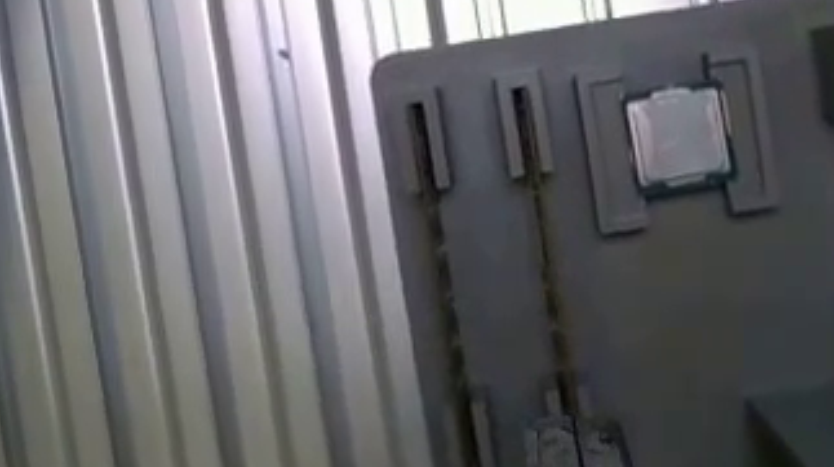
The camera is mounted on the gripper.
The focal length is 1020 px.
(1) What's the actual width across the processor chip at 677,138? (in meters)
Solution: It measures about 0.035 m.
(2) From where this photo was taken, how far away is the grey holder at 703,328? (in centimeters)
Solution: The camera is 36.8 cm from the grey holder at 703,328.
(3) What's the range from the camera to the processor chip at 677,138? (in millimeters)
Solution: I'd say 356 mm.
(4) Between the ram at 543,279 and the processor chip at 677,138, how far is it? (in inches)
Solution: The distance is about 2.7 in.
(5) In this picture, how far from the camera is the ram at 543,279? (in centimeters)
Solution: Its depth is about 36.4 cm.
